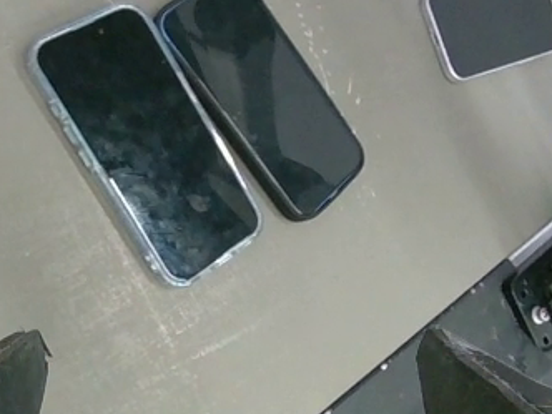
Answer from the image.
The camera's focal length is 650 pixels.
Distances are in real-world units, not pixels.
So how far is the point at <366, 351> from the point at <491, 62>? Answer in a sentence.
Answer: The distance is about 0.256m.
Depth check: is the point at <486, 95> in front of the point at <195, 258> from the camera's point of view?
Answer: No.
The point at <366, 351>: less than 0.3m from camera?
Answer: No.
Ranking the point at <491, 62> and the point at <102, 320> by distance from the camera, which comes out farther? Answer in a sentence.
Answer: The more distant is the point at <491, 62>.
Please tell me the depth of the point at <180, 228> as seen from the camera. Tell me briefly.
Answer: Somewhere near 0.355m.
Is the point at <62, 231> less than 0.6m away from where the picture was taken?
Answer: Yes.
